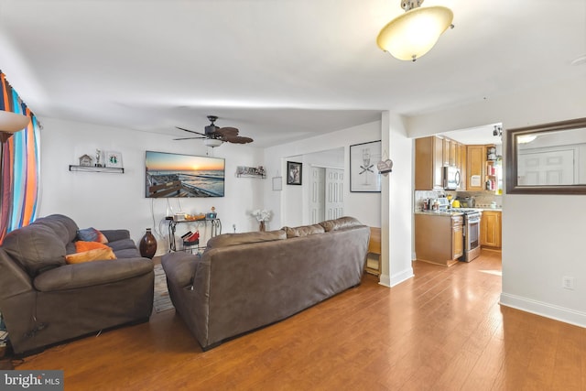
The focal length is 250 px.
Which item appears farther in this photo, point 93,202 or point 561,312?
point 93,202

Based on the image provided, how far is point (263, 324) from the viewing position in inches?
89.3

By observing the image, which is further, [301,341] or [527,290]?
[527,290]

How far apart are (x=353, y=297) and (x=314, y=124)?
2.65 meters

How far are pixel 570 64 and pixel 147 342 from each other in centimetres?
435

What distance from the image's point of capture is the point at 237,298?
207 cm

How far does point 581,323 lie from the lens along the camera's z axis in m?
2.37

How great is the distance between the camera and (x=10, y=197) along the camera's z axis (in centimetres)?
247

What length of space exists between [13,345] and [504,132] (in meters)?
4.96

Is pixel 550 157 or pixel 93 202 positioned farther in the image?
pixel 93 202

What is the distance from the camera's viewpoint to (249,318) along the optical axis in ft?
7.11

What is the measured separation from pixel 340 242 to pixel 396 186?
1.31 metres

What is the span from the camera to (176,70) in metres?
2.26

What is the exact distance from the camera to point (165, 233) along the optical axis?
190 inches

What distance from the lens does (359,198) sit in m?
4.06

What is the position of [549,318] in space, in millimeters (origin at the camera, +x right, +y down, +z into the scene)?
(2623, 1253, 2523)

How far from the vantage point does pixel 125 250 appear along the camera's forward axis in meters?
3.25

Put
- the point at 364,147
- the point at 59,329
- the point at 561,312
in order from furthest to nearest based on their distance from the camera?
the point at 364,147 > the point at 561,312 > the point at 59,329

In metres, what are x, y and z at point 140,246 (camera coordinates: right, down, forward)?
(-2.64, 0.89, 4.28)

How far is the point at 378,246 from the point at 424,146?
2.28 metres

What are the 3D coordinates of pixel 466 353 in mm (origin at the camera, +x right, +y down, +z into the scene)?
(1373, 1253, 1955)

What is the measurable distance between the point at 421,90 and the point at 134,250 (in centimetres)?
401

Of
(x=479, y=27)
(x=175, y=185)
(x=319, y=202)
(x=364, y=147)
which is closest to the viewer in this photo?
(x=479, y=27)
